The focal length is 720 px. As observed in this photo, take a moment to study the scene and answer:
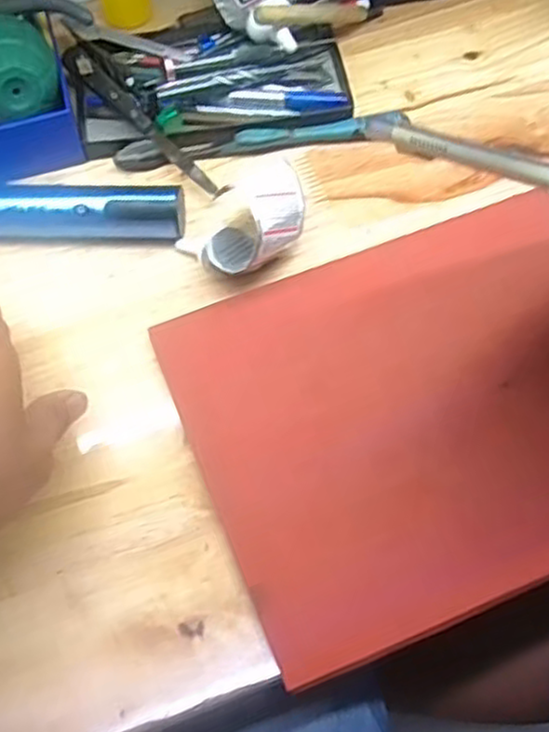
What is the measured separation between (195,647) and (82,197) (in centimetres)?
24.4

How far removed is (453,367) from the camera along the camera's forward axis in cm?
37.2

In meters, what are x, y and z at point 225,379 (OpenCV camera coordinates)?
(-0.025, 0.007, 0.371)

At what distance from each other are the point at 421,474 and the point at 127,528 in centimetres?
14.6

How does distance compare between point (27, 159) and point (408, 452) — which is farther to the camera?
point (27, 159)

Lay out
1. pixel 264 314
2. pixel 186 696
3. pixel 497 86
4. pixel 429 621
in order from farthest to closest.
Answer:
1. pixel 497 86
2. pixel 264 314
3. pixel 429 621
4. pixel 186 696

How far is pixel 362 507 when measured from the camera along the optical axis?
34.7 centimetres

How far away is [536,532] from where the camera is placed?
35.8cm

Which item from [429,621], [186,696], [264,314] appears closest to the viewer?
[186,696]

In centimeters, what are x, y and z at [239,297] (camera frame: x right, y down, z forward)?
(-2.0, -3.8, 40.0)

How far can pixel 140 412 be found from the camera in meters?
0.370

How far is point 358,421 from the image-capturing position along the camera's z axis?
36.3cm

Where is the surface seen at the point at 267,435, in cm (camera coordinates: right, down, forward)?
(-0.4, 3.5, 35.7)

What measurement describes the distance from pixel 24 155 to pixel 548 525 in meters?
0.360

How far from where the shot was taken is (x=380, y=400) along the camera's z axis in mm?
369

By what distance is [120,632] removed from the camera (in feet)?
1.045

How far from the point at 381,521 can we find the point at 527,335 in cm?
12.1

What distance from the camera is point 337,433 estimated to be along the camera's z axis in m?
0.360

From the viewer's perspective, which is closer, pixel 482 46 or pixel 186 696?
pixel 186 696

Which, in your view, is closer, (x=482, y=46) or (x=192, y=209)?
(x=192, y=209)

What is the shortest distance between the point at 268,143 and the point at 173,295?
11.8cm

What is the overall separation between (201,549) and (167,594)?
26 millimetres

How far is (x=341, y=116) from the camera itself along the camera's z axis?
45.0 centimetres
